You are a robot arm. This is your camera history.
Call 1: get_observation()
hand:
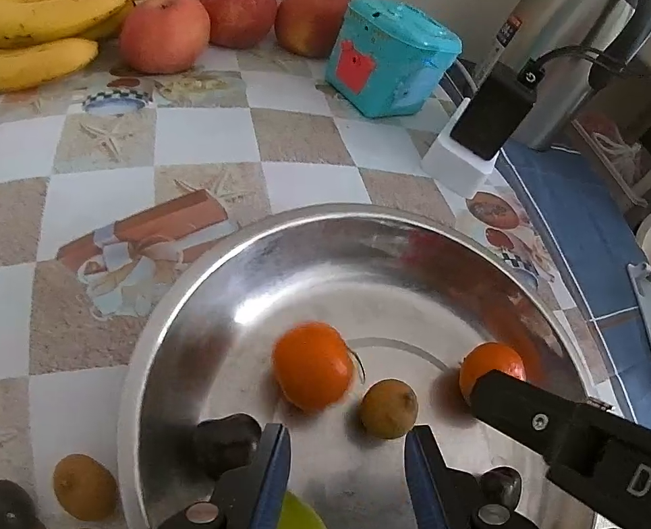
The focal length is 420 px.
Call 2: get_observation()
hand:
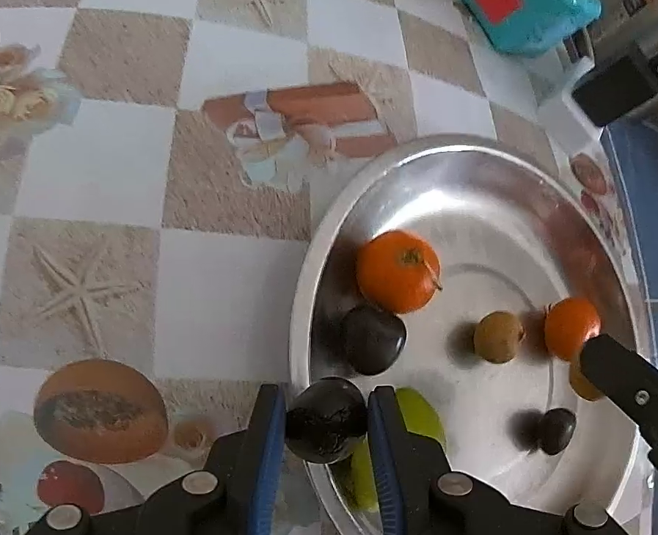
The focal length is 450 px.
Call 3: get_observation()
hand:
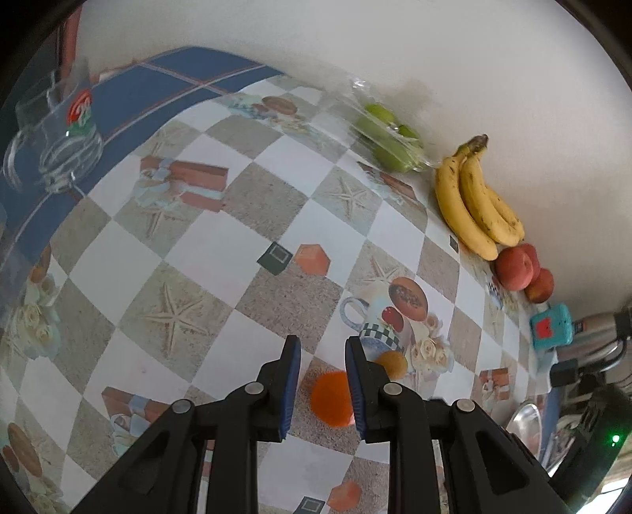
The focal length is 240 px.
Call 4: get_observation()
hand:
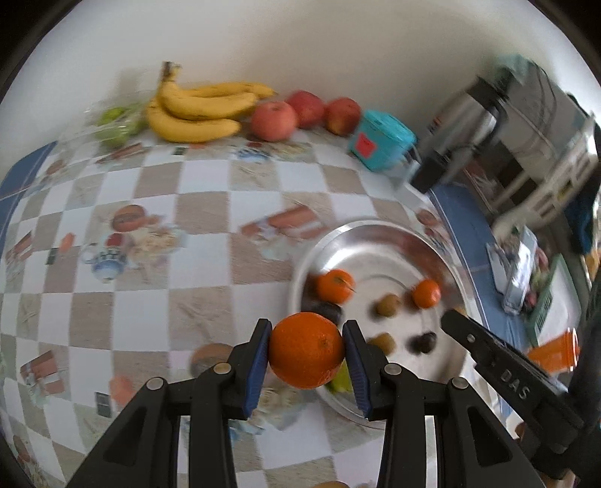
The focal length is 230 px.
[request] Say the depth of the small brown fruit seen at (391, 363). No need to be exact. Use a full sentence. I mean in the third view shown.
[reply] From where the picture was taken, the small brown fruit seen at (391, 363) is about 173 mm away.
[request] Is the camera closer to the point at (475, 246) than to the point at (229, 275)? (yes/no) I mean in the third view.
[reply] No.
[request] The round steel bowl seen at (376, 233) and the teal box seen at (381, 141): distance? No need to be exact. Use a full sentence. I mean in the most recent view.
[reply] The real-world distance between the round steel bowl seen at (376, 233) and the teal box seen at (381, 141) is approximately 165 mm.
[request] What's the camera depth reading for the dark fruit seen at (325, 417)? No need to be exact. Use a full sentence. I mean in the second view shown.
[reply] Relative to the camera, the dark fruit seen at (325, 417) sits at a depth of 114 mm.
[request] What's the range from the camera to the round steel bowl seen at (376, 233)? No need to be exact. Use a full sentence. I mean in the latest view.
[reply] The distance from the camera to the round steel bowl seen at (376, 233) is 269 mm.
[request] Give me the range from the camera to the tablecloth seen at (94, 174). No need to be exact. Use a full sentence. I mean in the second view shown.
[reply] From the lens, the tablecloth seen at (94, 174) is about 172 mm away.
